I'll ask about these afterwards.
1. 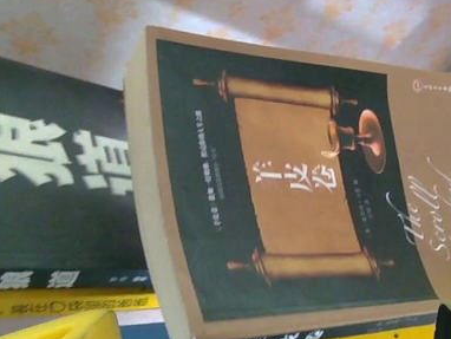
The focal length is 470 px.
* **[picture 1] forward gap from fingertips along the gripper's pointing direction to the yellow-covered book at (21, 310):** 71 millimetres
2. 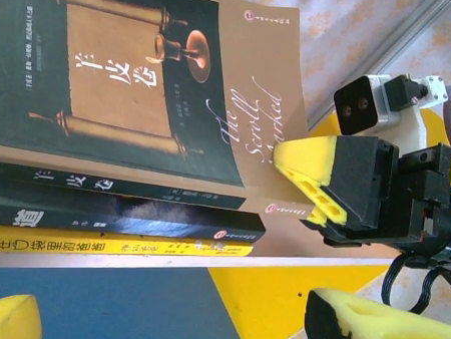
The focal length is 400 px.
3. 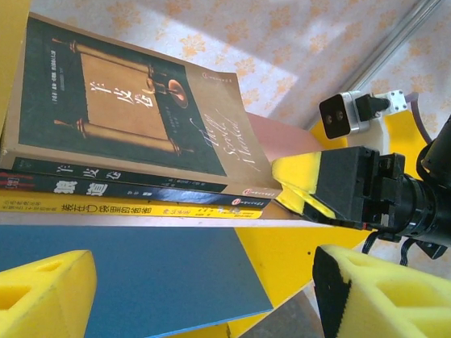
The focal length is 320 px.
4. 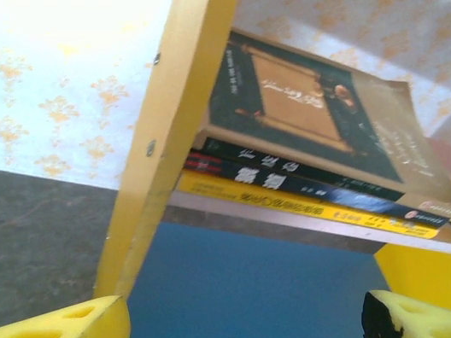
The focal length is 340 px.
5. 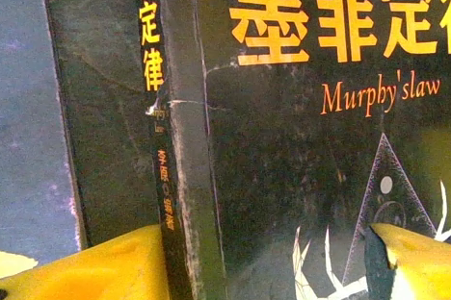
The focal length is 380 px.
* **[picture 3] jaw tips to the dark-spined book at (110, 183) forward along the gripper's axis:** 92 millimetres
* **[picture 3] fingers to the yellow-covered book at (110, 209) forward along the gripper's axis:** 93 millimetres
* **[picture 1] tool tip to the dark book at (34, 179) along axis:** 117 millimetres
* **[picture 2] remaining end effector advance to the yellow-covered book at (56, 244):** 74 millimetres
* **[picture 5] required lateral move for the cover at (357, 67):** right
